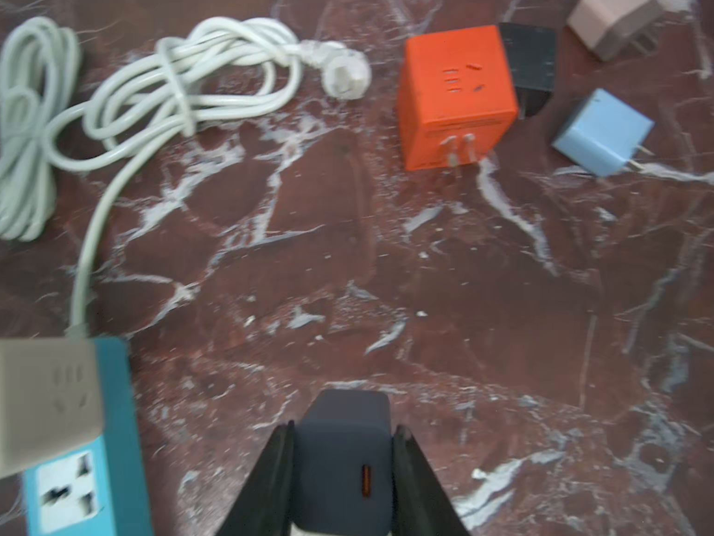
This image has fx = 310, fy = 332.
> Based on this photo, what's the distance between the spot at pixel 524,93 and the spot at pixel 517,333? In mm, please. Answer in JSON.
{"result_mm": 163}
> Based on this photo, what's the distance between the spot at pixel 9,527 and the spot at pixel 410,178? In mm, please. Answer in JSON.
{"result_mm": 363}
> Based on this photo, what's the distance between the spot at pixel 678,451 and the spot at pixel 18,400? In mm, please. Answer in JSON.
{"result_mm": 374}
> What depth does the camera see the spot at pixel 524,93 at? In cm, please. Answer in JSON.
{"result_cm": 23.5}
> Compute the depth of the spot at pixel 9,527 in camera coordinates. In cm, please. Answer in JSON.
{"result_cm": 20.1}
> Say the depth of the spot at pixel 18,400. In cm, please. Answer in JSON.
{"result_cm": 13.5}
